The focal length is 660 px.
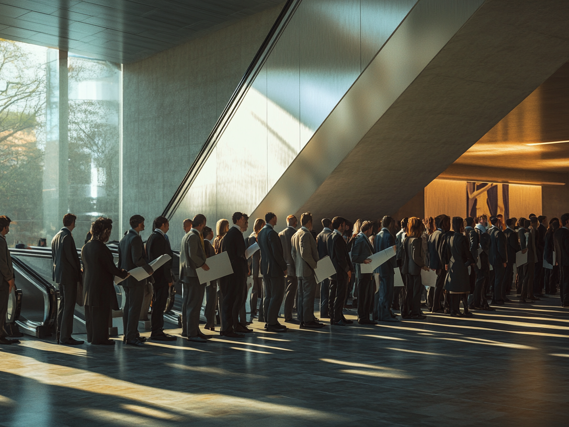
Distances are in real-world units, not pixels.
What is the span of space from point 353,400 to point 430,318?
5.78 m

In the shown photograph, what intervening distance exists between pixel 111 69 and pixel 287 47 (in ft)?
35.9

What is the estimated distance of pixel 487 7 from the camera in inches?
319

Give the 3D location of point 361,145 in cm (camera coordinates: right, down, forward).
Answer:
(127, -113, 1099)

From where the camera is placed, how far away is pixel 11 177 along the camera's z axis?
1948cm

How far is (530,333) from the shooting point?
9063 millimetres

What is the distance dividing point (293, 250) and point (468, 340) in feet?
9.35

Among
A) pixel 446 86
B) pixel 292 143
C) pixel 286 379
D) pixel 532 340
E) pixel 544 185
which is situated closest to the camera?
pixel 286 379

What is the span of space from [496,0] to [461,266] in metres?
4.38

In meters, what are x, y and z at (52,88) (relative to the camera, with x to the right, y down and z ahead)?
(-7.19, -3.87, 20.26)

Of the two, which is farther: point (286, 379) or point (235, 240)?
point (235, 240)

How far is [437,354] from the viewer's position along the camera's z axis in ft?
24.3

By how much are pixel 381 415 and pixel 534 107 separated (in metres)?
10.5

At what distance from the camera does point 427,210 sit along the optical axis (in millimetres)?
24303

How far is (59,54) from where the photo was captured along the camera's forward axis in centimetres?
2028

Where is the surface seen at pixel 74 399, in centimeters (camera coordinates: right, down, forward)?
(-173, 153, 540)

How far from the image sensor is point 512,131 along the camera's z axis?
642 inches

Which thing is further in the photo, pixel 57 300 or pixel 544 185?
pixel 544 185

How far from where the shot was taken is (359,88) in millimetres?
10492

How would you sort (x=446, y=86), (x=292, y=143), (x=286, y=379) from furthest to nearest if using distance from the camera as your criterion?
(x=292, y=143) → (x=446, y=86) → (x=286, y=379)

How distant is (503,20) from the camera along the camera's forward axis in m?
8.44

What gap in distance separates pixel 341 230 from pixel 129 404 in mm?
6953

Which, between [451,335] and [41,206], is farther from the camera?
[41,206]
